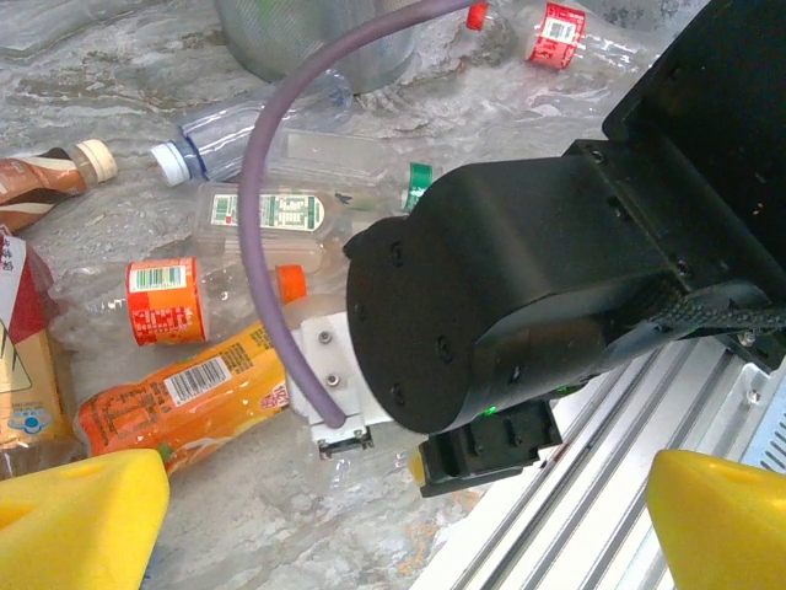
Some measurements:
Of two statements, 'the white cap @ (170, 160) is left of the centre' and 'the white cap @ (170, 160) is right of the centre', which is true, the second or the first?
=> the first
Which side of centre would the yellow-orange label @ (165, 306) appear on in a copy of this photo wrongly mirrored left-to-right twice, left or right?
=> left
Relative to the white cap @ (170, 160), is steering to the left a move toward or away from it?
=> toward
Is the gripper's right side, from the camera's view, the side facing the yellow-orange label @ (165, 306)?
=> no
